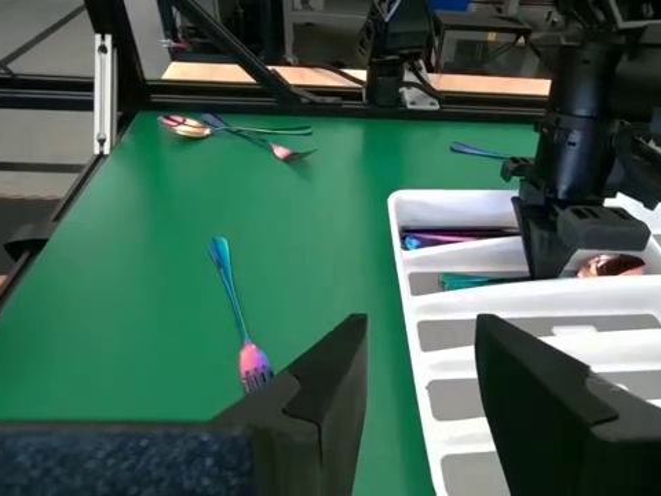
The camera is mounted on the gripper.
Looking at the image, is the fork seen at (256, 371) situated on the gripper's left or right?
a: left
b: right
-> a
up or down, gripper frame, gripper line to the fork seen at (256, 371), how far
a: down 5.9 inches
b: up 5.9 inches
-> a
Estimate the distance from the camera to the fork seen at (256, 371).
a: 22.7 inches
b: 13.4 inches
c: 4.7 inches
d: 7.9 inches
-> b
